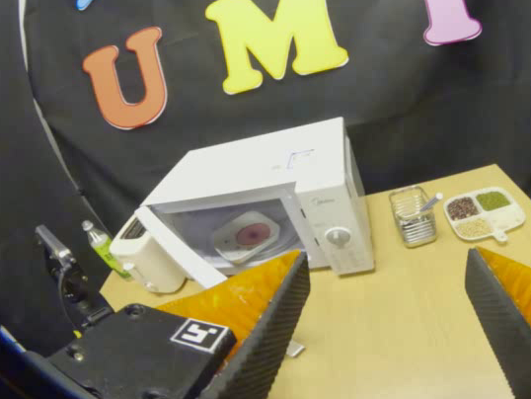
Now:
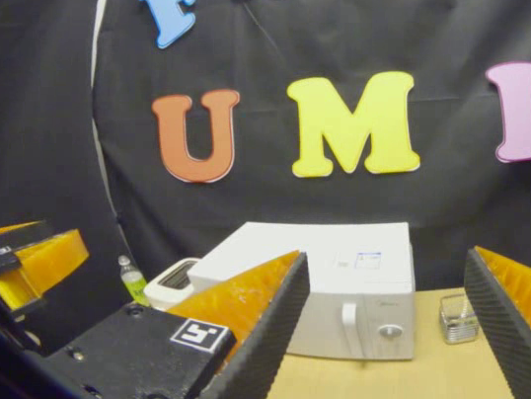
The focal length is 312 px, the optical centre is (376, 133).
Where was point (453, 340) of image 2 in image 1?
[412, 242]
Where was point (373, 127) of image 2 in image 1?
[295, 30]
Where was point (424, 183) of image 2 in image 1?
[355, 75]
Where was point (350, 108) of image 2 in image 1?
[269, 15]
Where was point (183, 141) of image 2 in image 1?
[117, 90]
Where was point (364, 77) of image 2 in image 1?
out of view
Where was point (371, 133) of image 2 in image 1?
[294, 36]
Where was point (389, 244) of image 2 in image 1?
[323, 140]
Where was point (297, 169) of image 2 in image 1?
[228, 87]
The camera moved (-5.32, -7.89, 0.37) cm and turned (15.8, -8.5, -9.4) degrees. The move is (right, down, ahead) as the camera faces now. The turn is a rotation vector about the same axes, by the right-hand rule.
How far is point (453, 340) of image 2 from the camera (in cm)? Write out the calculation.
Match in image 1: (412, 242)
Lens distortion: too large to triangulate
Estimated depth ~ 50.4 cm
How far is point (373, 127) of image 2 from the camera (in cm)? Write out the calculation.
Match in image 1: (295, 30)
Lens distortion: too large to triangulate
Estimated depth ~ 84.1 cm
